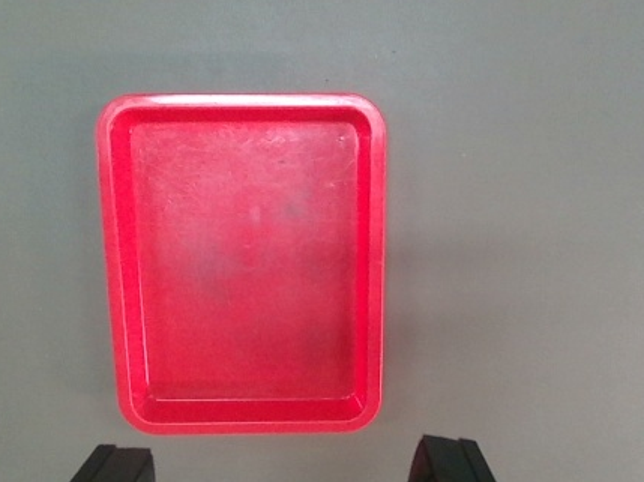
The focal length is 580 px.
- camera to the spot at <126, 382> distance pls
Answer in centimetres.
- 57.2 centimetres
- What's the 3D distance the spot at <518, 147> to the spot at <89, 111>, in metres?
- 0.414 metres
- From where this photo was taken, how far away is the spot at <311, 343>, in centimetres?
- 59.4 centimetres
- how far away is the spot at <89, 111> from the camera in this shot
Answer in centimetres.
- 55.8 centimetres
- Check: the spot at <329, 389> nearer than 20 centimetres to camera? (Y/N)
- N
